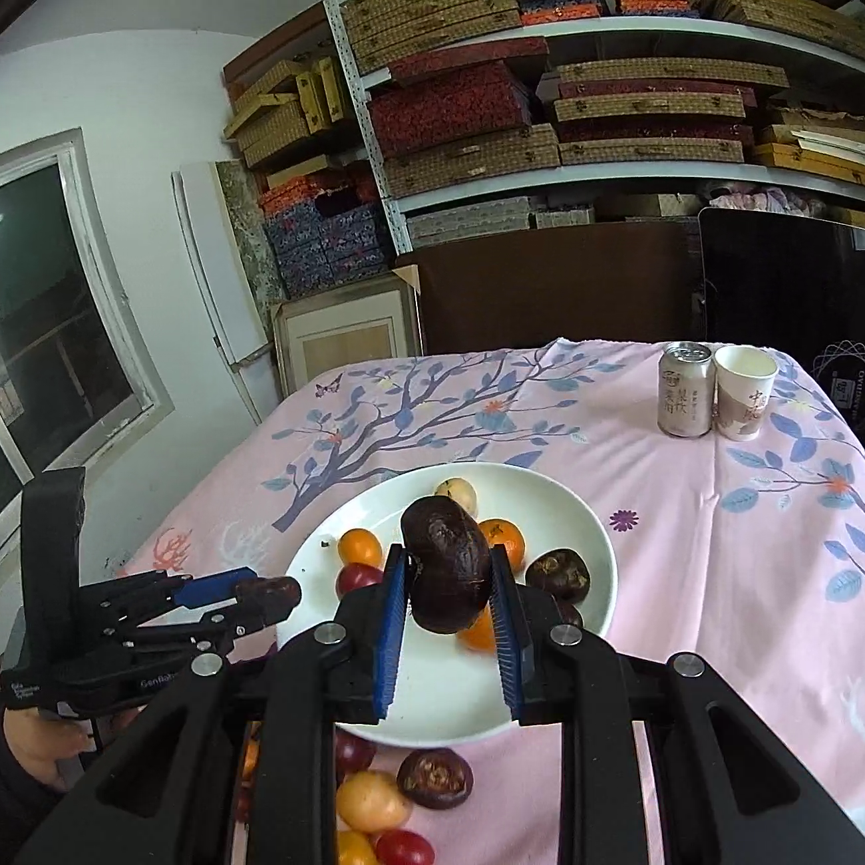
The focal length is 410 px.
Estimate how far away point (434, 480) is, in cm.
39.0
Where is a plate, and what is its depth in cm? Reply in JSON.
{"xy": [448, 692], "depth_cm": 23.7}
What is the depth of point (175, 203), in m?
1.04
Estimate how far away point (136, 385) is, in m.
1.12
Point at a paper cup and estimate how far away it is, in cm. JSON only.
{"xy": [747, 370], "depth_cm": 32.8}
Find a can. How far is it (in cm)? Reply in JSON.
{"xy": [688, 373], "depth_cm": 35.4}
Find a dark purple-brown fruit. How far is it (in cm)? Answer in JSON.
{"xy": [444, 539], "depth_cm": 11.1}
